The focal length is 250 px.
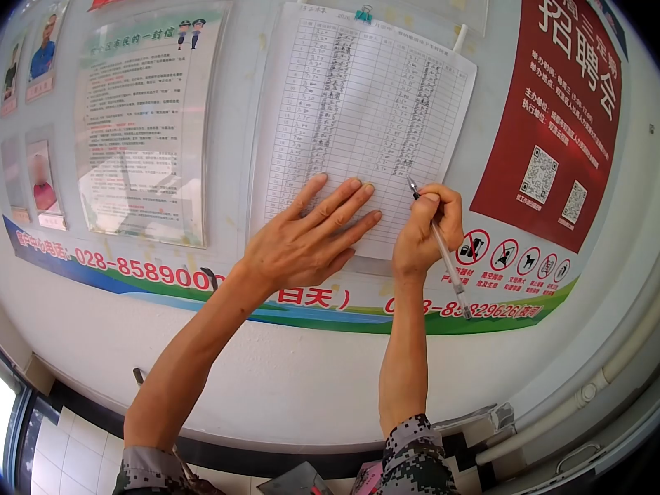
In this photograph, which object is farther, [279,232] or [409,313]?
[409,313]

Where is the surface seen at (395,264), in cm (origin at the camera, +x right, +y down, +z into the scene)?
(7.4, 1.9, 27.9)

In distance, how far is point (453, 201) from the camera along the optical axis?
0.227m

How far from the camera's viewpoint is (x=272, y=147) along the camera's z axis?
0.775 feet

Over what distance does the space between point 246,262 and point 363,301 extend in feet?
0.619

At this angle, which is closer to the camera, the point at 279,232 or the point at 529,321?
the point at 279,232

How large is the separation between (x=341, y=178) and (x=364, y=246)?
0.092 m

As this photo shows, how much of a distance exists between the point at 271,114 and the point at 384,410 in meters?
0.412

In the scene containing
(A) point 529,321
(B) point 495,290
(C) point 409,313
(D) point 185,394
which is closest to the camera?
(D) point 185,394

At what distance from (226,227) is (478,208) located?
331 mm

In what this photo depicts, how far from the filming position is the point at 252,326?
406mm

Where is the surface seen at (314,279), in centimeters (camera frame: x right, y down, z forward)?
(-1.7, 3.8, 29.6)

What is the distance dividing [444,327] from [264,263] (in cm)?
36.3

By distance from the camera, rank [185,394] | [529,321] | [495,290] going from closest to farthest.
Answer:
[185,394], [495,290], [529,321]

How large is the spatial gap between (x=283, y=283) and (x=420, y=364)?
0.215 m

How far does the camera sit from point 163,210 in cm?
25.9

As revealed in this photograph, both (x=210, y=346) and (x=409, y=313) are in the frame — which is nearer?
(x=210, y=346)

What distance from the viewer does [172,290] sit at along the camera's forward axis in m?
0.338

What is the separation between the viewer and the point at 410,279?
28.0cm

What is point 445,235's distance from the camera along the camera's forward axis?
0.768 feet

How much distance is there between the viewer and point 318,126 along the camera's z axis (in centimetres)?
22.5

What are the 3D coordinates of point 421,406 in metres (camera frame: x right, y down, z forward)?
(0.138, 0.233, 0.302)

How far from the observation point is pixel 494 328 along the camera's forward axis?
1.544 ft
